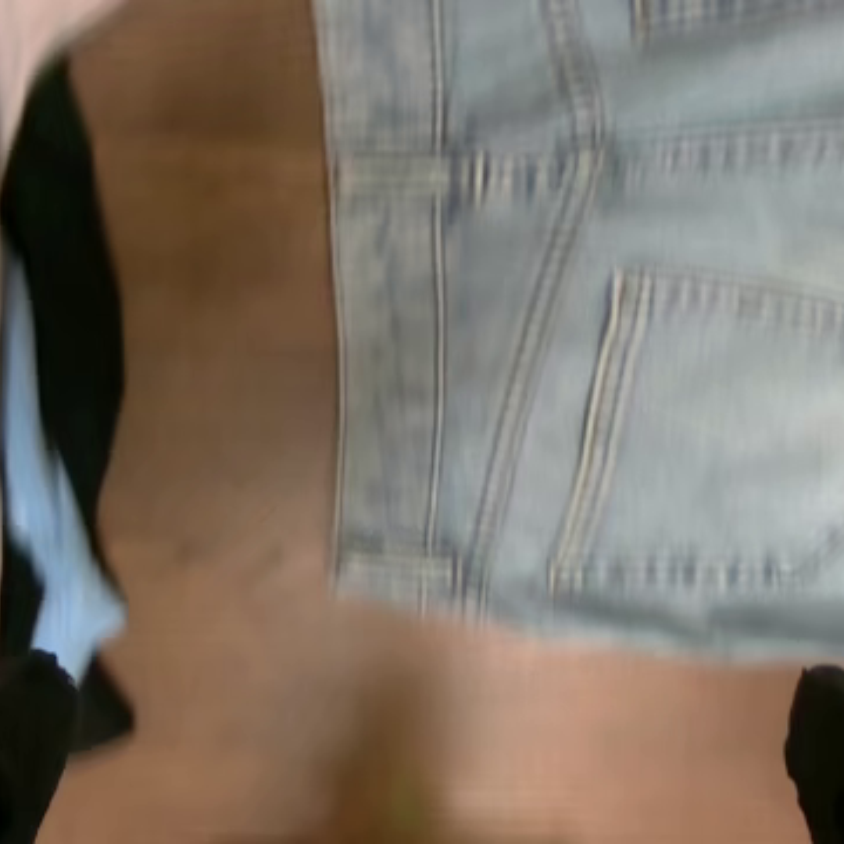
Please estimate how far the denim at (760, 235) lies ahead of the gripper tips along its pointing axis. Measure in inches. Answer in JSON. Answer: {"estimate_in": 8.0}
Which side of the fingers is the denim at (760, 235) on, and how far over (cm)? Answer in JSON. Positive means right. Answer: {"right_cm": 11.8}
